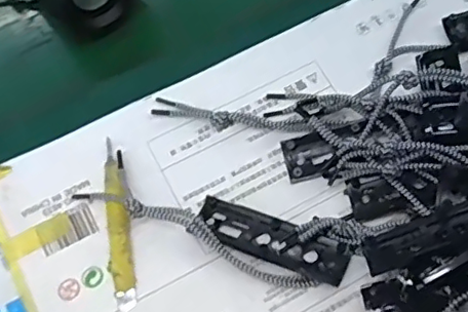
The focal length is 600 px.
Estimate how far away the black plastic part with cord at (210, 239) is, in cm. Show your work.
Opposite edges: (107, 150), (402, 222)
Real size ≈ 18.8 cm
Size in pixels = √((402 - 107)² + (222 - 150)²) = 304 px
Distance = focal length × real size / size in pixels = 600 × 18.8 / 304 = 37.1 cm
